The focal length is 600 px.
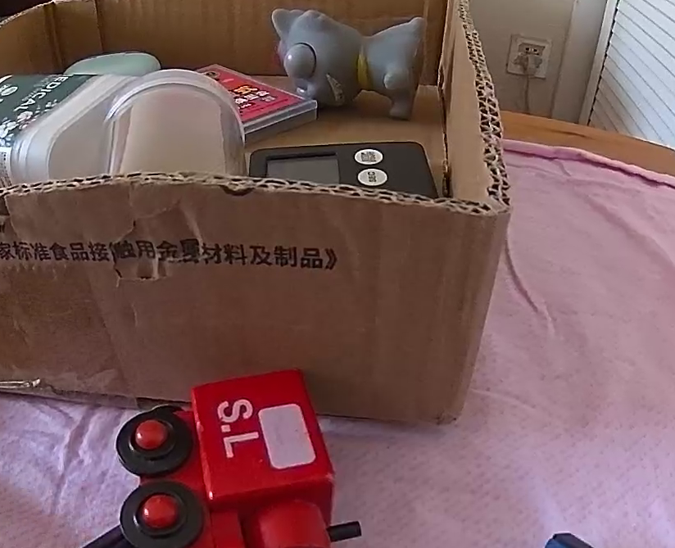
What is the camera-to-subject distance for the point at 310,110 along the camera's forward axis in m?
0.30

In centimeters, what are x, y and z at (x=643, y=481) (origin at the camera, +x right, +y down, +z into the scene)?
(9.2, 5.8, 15.9)

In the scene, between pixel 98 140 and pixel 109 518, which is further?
pixel 98 140

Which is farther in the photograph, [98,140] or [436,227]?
[98,140]

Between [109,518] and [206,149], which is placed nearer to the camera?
[109,518]

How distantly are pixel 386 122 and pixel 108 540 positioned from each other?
0.792 ft

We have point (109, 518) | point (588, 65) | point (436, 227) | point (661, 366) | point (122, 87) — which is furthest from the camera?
point (588, 65)

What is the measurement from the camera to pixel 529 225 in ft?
0.85

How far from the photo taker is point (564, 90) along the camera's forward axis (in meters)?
1.20

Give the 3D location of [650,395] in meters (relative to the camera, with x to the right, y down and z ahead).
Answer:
(0.106, 0.037, 0.185)

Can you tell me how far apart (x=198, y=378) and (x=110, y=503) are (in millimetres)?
43

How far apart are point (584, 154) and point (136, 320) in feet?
0.83

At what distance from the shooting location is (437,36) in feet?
1.10

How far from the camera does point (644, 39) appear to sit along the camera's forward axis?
0.88 meters

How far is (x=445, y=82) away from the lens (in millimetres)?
314

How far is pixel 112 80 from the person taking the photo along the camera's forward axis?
22.3 centimetres

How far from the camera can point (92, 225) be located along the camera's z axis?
13.4 cm

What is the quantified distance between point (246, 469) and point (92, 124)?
14.3cm

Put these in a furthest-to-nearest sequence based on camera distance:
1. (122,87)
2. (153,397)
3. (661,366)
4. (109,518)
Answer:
(122,87)
(661,366)
(153,397)
(109,518)

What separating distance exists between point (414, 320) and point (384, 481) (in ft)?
0.16

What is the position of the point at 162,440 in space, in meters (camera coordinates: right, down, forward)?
(-0.041, 0.038, 0.135)

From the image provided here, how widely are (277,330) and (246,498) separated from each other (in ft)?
0.14

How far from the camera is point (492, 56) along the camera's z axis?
119.8 centimetres
